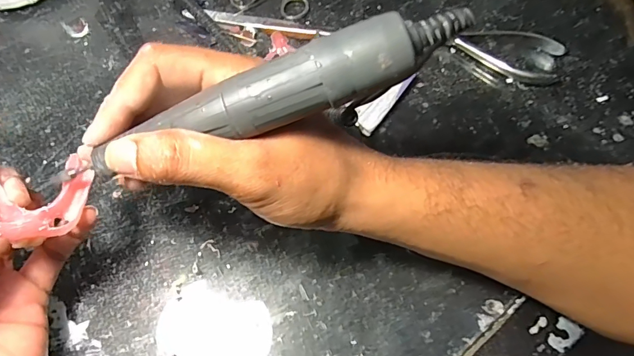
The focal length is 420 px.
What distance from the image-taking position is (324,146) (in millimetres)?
191

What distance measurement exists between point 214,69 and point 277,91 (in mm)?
40

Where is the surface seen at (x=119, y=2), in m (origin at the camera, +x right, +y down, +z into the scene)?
(-0.188, -0.167, 0.370)

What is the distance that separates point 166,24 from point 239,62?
221 mm

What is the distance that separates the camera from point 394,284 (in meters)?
0.267

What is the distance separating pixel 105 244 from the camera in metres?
0.268

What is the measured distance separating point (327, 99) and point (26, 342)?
18.8cm

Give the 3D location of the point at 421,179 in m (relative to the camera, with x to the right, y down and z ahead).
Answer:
(0.048, 0.000, 0.207)

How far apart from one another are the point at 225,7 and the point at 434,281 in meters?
0.287

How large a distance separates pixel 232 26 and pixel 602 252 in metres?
0.300

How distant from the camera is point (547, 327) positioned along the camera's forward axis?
264 millimetres

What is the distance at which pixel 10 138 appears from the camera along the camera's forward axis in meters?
0.300

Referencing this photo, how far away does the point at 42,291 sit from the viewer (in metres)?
0.211

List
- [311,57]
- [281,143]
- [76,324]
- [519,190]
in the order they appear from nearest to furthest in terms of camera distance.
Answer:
[311,57] → [281,143] → [519,190] → [76,324]

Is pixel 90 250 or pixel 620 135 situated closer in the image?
pixel 90 250

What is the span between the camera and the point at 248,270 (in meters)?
0.266

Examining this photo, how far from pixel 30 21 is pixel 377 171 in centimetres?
36.3

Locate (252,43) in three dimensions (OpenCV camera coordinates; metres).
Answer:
(-0.056, -0.116, 0.350)

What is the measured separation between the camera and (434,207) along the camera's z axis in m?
0.207

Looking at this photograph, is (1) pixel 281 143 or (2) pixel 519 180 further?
(2) pixel 519 180

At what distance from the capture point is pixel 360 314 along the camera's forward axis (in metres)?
0.259

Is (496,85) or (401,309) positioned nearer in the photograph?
(401,309)

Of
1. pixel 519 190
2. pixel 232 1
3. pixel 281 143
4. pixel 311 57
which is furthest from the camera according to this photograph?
pixel 232 1
